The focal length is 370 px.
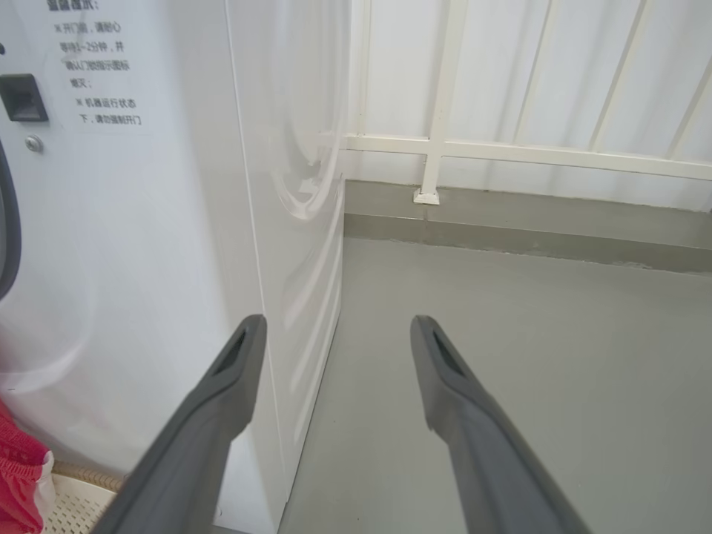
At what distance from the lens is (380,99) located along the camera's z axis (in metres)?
0.90

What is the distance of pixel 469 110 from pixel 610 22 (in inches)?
12.98

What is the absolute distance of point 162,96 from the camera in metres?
0.13

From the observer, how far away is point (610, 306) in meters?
0.78

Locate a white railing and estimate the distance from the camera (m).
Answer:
(558, 156), 0.904 m

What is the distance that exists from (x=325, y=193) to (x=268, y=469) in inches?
11.44

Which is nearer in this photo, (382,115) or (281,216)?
(281,216)

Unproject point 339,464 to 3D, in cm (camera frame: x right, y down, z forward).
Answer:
(-2.3, 26.5, 48.3)

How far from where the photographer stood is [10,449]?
0.29m

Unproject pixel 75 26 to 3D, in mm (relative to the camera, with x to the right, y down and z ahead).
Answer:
(-105, -90, 122)

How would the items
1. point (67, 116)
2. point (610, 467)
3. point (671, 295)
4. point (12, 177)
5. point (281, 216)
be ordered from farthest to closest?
1. point (671, 295)
2. point (610, 467)
3. point (281, 216)
4. point (12, 177)
5. point (67, 116)

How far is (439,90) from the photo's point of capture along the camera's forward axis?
85.1 cm

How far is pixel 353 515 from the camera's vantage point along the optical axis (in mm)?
434

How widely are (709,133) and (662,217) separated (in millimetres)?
220

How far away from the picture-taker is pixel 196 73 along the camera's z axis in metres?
0.14

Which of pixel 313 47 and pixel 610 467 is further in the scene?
pixel 610 467

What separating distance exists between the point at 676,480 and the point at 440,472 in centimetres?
31.2

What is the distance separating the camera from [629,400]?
59.5cm
